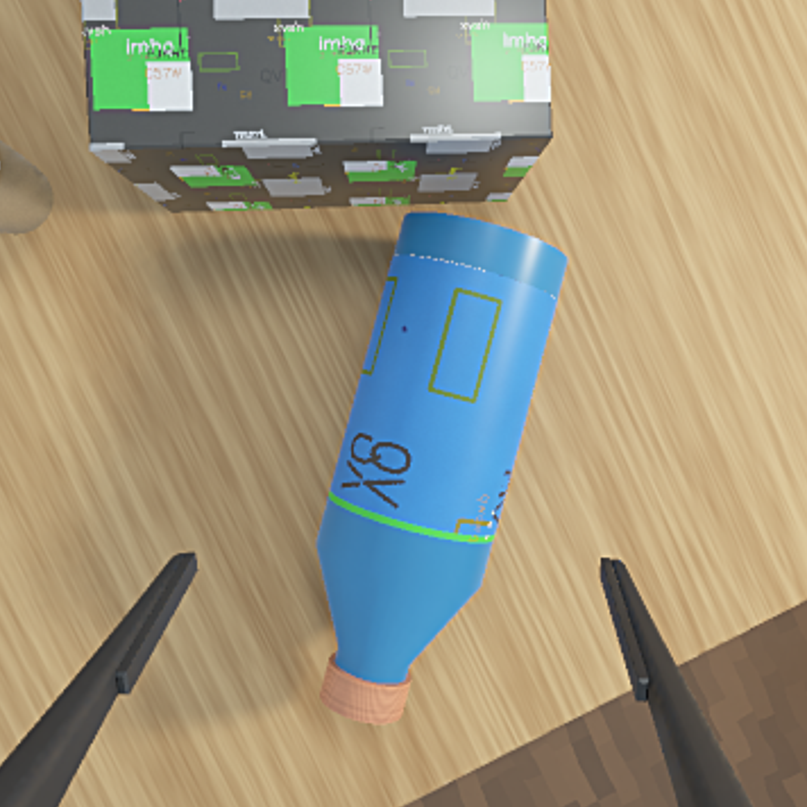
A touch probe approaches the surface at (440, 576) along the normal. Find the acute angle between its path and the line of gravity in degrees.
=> 24°
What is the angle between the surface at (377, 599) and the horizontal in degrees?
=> 30°
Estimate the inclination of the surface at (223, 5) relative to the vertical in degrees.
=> 90°
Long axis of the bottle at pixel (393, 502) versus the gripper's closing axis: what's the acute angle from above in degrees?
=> 76°
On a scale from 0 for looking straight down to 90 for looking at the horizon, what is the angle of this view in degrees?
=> 3°
